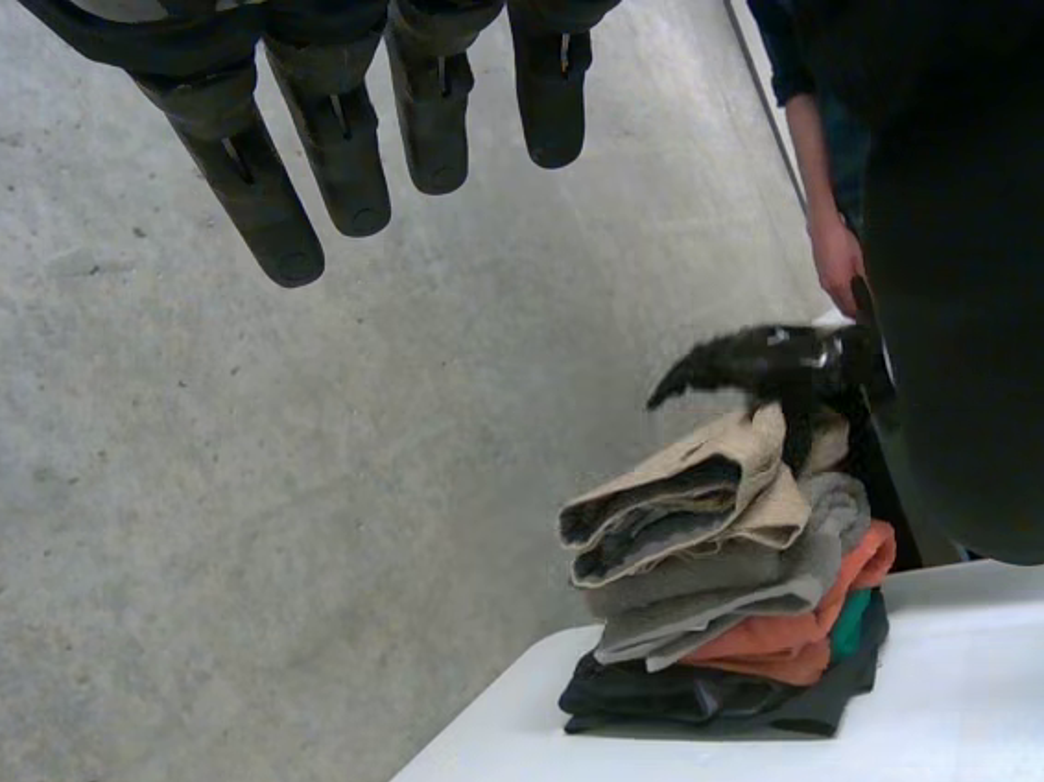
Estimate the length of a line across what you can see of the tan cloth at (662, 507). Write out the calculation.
Actual size ≈ 17.8 cm
Edge pixels: (577, 557), (782, 439)
Size in the image = √((782 - 577)² + (557 - 439)²) = 237 px
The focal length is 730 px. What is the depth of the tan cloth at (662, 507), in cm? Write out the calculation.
Distance = focal length × actual size / size in the image = 730 × 17.8 / 237 = 54.8 cm
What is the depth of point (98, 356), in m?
0.628
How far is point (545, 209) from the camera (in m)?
1.247
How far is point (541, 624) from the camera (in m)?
0.981
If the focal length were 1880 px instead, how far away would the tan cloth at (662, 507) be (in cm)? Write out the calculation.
Distance = focal length × actual size / size in the image = 1880 × 17.8 / 237 = 141.2 cm
